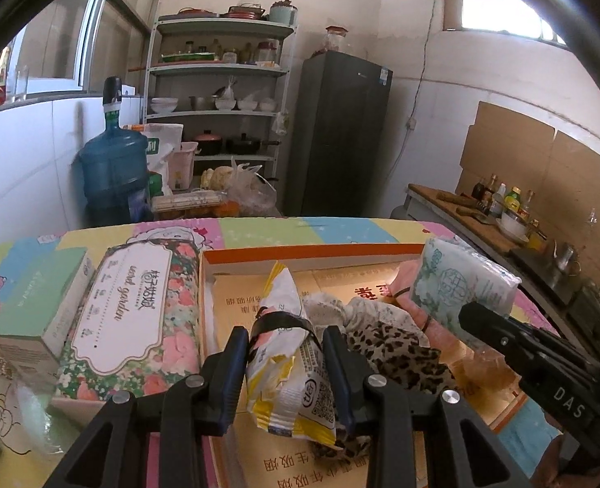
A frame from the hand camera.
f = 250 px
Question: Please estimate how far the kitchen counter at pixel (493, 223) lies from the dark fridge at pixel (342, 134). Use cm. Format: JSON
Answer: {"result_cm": 119.7}

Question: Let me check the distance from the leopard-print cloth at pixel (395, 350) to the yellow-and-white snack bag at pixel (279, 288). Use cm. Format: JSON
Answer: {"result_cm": 7.9}

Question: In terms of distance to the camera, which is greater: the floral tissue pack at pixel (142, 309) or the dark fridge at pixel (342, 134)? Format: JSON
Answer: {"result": "dark fridge"}

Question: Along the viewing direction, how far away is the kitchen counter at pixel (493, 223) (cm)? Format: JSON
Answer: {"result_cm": 90.8}

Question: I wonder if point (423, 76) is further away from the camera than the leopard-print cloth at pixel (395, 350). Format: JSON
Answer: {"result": true}

